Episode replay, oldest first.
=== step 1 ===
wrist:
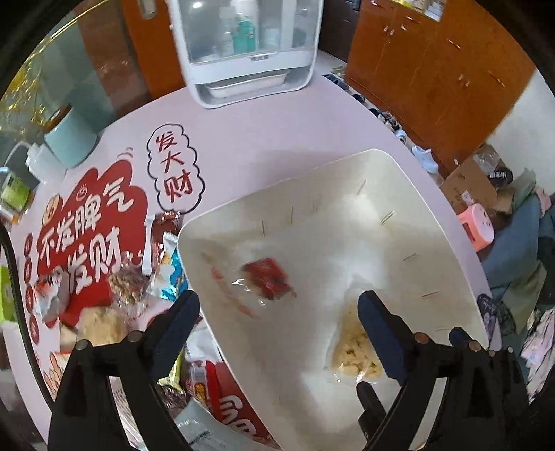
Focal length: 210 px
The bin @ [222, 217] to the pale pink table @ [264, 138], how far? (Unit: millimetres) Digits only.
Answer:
200
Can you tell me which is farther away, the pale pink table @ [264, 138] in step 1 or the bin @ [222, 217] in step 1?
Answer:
pale pink table
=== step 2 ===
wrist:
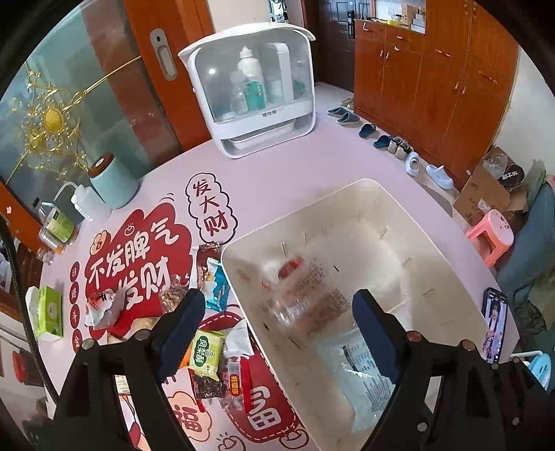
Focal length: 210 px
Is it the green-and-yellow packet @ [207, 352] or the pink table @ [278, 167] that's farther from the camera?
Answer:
pink table
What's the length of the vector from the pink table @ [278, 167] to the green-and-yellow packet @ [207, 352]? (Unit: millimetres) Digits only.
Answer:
384
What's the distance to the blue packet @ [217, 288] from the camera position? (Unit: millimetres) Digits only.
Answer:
302
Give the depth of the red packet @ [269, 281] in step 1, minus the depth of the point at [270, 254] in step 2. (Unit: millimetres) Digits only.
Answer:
-74
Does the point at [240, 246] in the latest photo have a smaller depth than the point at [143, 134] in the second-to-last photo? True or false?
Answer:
true
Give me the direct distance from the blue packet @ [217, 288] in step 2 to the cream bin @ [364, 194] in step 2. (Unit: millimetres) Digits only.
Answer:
264
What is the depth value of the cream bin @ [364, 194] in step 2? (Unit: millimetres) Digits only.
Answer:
306
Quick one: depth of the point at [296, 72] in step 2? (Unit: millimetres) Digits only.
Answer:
356
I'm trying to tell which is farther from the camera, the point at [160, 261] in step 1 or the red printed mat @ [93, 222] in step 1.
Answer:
red printed mat @ [93, 222] in step 1
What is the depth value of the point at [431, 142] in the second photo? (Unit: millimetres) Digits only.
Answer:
1260
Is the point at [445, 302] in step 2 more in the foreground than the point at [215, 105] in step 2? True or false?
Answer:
true
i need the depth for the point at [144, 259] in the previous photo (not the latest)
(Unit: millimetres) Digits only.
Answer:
240
